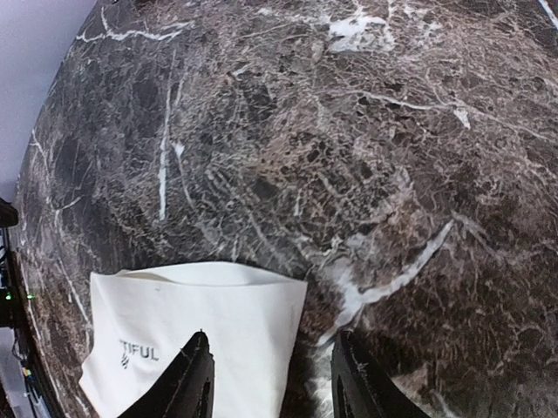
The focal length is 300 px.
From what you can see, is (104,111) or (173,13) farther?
(104,111)

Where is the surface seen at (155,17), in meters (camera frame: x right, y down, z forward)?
(-0.096, -0.160, 0.202)

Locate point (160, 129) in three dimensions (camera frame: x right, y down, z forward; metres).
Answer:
(-0.069, -0.050, 0.174)

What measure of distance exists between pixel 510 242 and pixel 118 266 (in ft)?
0.71

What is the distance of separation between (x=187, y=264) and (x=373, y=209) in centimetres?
9.5

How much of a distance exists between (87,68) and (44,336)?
12.60 inches

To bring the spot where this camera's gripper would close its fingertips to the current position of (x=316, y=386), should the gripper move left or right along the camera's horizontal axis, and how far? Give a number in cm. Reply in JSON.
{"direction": "right", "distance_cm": 1.9}

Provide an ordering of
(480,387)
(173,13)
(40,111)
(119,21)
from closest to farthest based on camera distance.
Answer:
(480,387) → (173,13) → (119,21) → (40,111)

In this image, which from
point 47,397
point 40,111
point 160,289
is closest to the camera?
point 160,289

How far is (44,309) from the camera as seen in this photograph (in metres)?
0.27

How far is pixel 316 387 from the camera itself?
0.359 ft

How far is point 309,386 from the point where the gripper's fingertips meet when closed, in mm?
33

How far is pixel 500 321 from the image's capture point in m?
0.08

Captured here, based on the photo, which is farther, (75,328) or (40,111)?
(40,111)

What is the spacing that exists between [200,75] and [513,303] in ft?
0.62

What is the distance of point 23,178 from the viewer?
1.171 feet

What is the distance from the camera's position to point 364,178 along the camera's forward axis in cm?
11.0

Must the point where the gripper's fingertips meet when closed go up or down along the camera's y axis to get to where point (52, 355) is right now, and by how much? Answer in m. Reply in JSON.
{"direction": "down", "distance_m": 0.118}

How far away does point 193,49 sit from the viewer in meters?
0.17

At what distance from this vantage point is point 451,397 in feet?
0.27

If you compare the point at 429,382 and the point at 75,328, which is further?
the point at 75,328

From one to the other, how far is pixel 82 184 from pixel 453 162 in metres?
0.27

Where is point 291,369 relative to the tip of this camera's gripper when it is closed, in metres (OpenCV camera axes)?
(0.009, 0.017, 0.023)

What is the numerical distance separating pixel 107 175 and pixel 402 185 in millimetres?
199

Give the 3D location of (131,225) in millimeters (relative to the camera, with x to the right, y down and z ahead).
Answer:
(-91, 10, 179)

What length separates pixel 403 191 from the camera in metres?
0.10

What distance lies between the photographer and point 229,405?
122 mm
